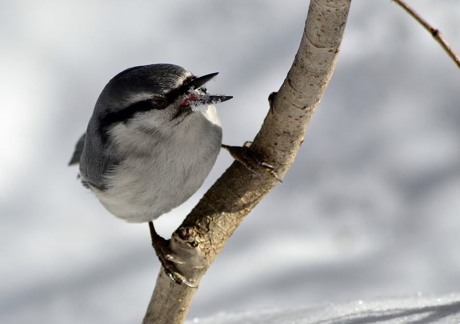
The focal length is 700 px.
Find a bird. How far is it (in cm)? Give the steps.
Pixel: (153, 146)
Edge pixels: (133, 221), (175, 65)
Size in the image = √((175 - 133)² + (221 - 65)²) = 162 px
Actual size ≈ 5.6 cm
Depth = focal length · actual size / size in the image = 700 · 5.6 / 162 = 24.2 cm
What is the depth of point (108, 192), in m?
0.252
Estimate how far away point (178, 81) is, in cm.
22.8
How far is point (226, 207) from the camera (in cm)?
25.1
